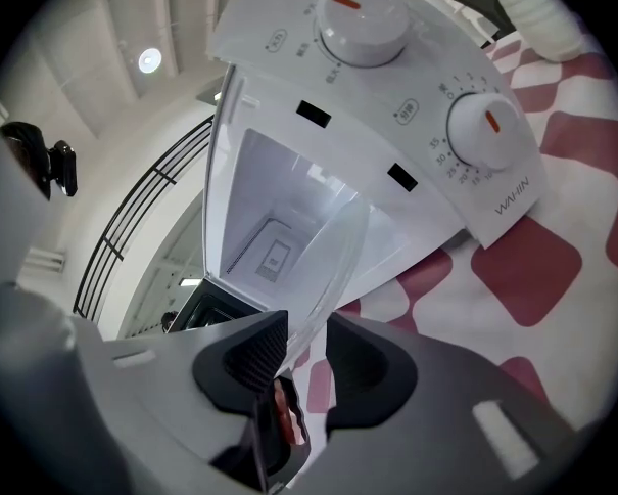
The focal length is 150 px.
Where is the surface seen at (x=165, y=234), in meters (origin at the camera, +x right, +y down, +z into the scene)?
(-2.107, -0.168, 1.791)

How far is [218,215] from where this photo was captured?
18.2 cm

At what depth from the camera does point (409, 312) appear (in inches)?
6.04

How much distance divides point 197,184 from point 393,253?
9.705 feet

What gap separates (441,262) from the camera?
0.455ft

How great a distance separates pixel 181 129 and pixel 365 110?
4.046 metres

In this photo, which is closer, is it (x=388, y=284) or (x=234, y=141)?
(x=234, y=141)

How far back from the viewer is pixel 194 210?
215.2 cm

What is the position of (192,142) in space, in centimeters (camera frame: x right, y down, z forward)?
(-242.1, -215.8, 235.7)

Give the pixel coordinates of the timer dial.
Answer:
(488, 130)

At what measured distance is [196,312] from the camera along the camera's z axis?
9.81 inches

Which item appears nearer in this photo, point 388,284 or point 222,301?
point 388,284

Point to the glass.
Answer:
[332,260]

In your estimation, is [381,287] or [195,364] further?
[381,287]

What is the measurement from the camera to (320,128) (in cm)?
9.4

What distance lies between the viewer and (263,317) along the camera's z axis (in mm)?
88

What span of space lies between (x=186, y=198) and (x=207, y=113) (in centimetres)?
231.4

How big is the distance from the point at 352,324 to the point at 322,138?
125mm

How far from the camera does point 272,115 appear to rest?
0.094 meters
